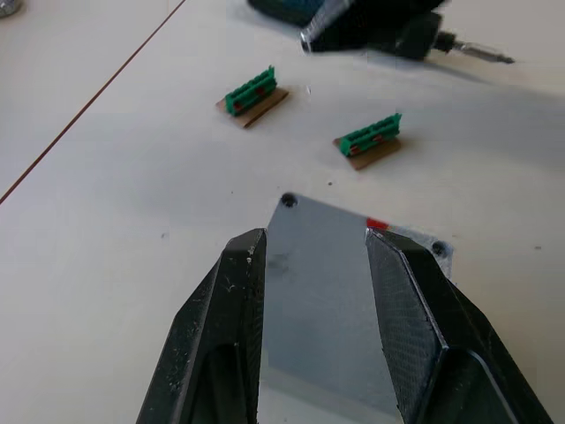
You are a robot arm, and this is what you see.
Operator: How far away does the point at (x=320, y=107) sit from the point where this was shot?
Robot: approx. 26.7 centimeters
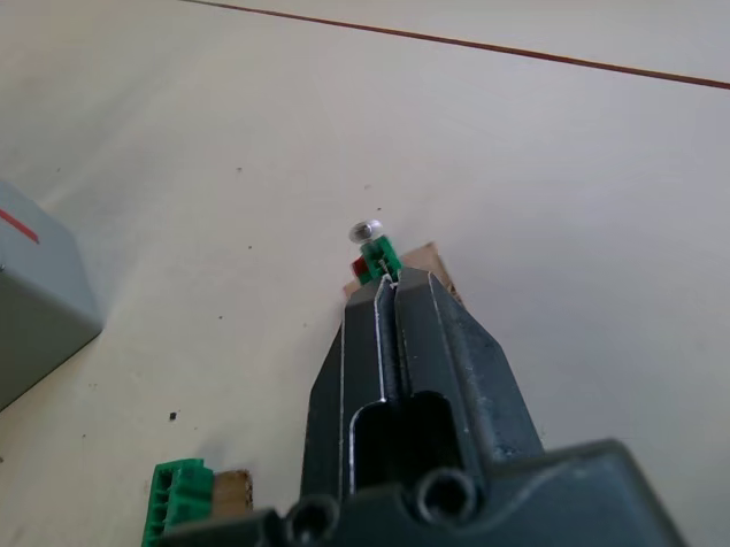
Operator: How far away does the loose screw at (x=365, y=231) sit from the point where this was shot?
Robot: approx. 10.2 centimeters
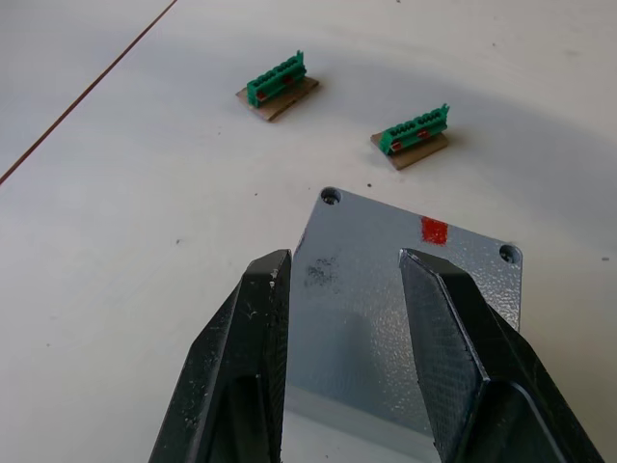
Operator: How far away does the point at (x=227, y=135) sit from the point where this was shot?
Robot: approx. 22.7 centimeters
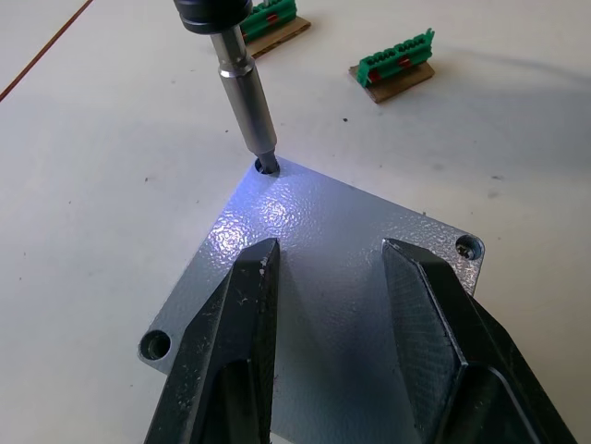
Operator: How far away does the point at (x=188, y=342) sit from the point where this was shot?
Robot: approx. 6.5 centimeters
